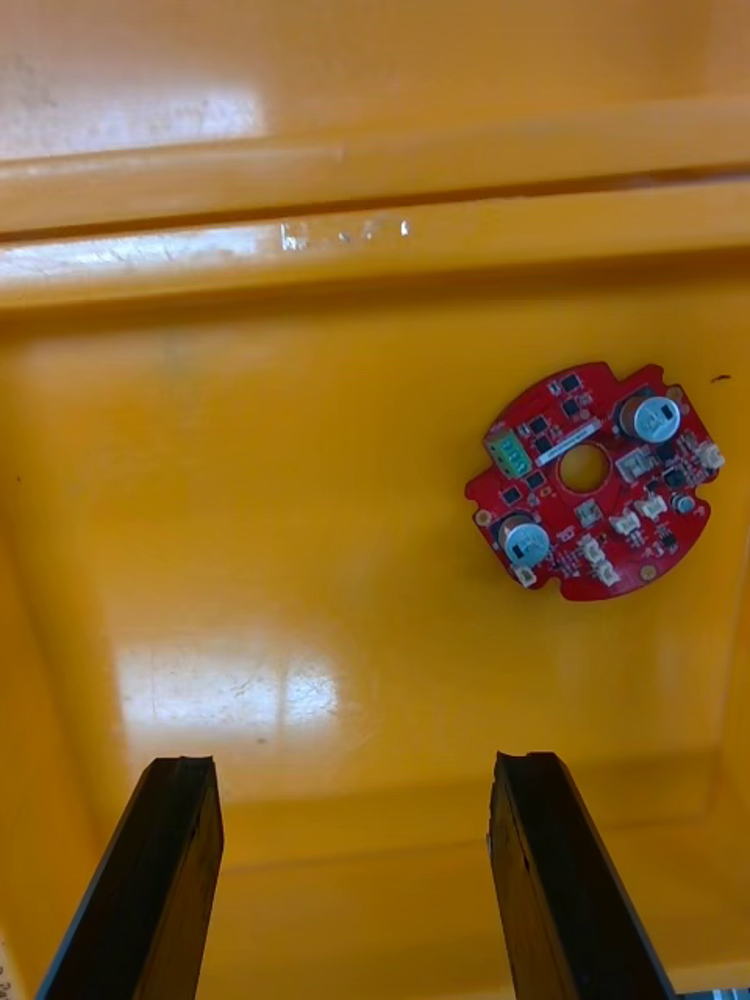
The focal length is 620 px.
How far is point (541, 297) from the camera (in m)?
0.219
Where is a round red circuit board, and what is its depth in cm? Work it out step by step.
Position in the image: (591, 483)
Edges: (490, 545), (699, 419)
Apparent size = sqrt((699 - 490)^2 + (545 - 419)^2) = 244 px
Physical size: about 9.1 cm
Depth = focal length * physical size / apparent size = 620 * 9.1 / 244 = 23.1 cm
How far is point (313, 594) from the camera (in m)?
0.253
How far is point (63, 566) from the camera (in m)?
0.243
